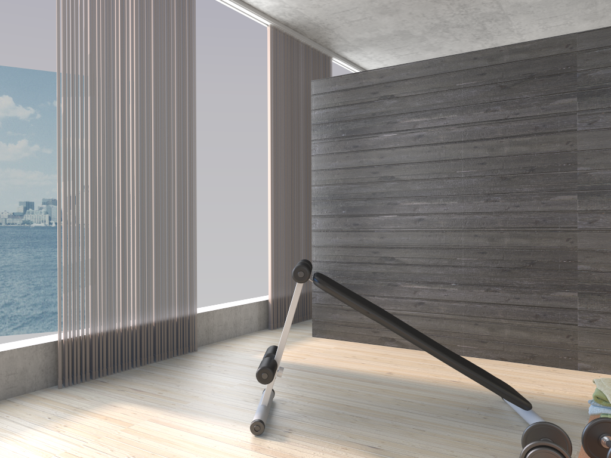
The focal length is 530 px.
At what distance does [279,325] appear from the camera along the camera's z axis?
482 centimetres

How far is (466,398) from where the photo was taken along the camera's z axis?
2825 millimetres

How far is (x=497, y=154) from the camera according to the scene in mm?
3612

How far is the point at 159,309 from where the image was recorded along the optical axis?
143 inches

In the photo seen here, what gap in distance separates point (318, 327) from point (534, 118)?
7.45 ft

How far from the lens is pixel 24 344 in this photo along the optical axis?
9.79ft

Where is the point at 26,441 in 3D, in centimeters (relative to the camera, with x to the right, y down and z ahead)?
(-120, 91, 227)

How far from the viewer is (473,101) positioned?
3697 mm

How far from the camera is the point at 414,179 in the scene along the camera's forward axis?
3.94m

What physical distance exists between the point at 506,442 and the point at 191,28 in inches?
132

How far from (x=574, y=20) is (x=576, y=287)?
108 inches

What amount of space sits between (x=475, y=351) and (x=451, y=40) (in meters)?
3.15

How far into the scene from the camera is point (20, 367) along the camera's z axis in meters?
2.90

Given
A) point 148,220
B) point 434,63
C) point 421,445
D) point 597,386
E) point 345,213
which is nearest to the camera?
point 421,445

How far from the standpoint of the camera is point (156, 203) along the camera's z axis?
11.8 feet

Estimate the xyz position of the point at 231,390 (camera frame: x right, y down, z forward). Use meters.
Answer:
(-0.41, 0.91, 2.97)

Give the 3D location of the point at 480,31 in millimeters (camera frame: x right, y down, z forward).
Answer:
(1656, -1871, 5005)

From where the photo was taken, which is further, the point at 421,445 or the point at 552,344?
the point at 552,344

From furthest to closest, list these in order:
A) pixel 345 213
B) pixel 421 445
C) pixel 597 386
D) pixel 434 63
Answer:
pixel 345 213
pixel 434 63
pixel 597 386
pixel 421 445

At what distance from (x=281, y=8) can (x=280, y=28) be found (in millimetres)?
373

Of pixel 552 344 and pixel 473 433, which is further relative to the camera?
pixel 552 344

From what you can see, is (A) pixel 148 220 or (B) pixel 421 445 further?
(A) pixel 148 220

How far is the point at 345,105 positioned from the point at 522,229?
1.67 meters
